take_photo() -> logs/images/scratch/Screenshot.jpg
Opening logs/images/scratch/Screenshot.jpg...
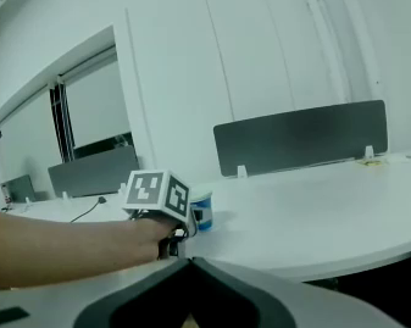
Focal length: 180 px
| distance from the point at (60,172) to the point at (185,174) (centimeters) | 88.9 |
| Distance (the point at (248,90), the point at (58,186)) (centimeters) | 137.1 |
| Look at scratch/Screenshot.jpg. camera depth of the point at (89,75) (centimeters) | 119.1 |
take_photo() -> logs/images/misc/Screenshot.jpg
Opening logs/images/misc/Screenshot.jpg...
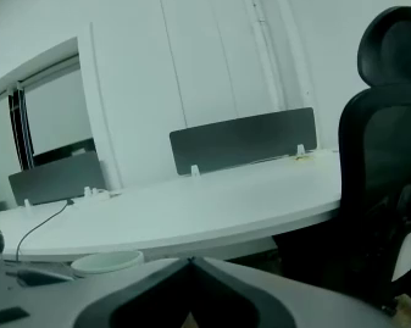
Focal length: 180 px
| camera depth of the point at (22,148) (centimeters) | 111.7 |
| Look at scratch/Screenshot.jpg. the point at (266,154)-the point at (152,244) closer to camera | point at (152,244) |
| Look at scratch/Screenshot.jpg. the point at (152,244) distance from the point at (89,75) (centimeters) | 147.3 |
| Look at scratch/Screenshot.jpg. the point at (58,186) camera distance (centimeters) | 109.1 |
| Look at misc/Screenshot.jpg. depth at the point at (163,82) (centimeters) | 99.8 |
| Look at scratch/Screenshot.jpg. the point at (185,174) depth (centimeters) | 98.5 |
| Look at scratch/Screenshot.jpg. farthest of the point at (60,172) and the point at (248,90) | point at (60,172) |
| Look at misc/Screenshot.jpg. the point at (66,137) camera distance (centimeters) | 116.7 |
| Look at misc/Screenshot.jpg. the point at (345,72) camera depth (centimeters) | 83.5 |
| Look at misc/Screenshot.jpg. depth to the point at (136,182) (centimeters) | 105.8 |
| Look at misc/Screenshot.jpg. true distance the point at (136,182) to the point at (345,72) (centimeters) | 135.0 |
